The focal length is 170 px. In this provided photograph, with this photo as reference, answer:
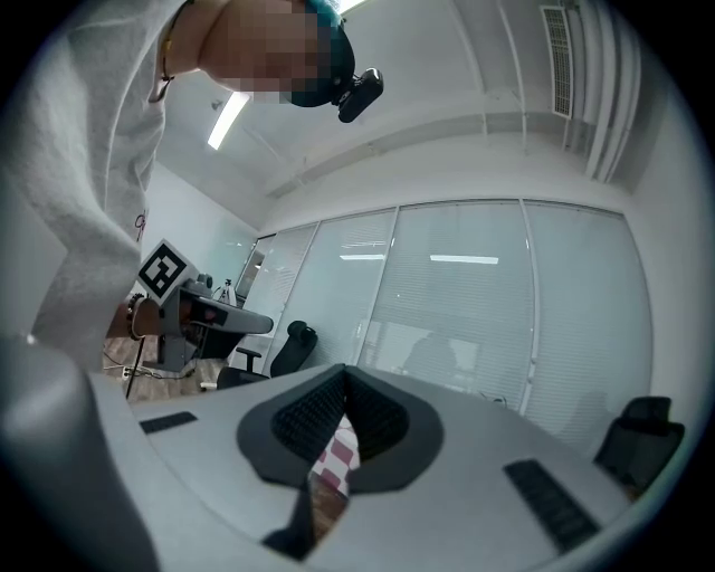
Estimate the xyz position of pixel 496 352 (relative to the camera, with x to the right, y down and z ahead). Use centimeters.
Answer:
(84.9, 38.8, 76.0)

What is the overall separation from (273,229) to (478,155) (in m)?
3.193

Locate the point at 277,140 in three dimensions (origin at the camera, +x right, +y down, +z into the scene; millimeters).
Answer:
(-1083, -2172, 1934)

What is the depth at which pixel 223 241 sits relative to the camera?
266.9 cm

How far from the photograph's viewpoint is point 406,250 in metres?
1.322

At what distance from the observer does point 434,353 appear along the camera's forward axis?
0.958 meters

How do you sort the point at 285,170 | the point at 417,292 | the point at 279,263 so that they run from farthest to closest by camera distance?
1. the point at 285,170
2. the point at 279,263
3. the point at 417,292

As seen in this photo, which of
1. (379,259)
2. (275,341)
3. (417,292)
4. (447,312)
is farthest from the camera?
(275,341)

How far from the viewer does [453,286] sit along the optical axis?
3.396ft

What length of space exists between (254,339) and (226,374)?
0.948 meters

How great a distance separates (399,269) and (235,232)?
3.163m

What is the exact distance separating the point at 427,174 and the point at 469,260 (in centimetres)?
108.0

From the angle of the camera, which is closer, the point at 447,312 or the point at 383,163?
the point at 447,312

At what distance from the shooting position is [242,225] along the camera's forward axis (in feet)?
9.613

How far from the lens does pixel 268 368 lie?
1.650 m

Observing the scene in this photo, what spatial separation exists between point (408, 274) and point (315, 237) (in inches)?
51.36

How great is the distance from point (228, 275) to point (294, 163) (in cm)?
235.2

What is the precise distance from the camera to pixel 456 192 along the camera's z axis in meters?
1.245

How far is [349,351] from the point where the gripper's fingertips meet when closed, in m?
1.245

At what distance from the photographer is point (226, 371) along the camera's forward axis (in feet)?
3.542

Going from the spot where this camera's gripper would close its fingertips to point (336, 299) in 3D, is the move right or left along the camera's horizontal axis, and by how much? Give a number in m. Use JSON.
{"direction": "left", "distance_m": 0.116}

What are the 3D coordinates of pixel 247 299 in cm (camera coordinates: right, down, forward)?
(-165.4, 23.0, 246.8)

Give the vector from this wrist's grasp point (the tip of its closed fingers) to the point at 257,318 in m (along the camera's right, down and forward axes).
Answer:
(-0.100, -0.014, 0.073)

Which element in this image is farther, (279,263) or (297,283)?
(279,263)

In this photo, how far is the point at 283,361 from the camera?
134.6cm

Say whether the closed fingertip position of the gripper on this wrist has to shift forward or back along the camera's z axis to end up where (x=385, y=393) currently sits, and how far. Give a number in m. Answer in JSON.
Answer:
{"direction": "back", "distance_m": 0.034}

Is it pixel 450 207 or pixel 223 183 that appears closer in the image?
pixel 450 207
